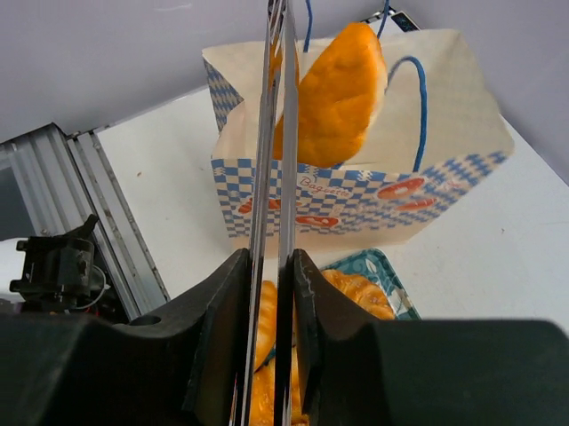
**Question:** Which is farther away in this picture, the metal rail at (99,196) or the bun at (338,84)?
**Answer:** the metal rail

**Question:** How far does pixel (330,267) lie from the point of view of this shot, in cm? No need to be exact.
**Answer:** 54cm

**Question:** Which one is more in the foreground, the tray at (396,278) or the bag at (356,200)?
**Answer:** the bag

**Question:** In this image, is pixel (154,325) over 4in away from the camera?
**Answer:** no

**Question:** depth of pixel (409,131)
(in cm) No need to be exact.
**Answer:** 52cm

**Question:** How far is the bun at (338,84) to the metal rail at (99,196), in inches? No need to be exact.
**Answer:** 20in

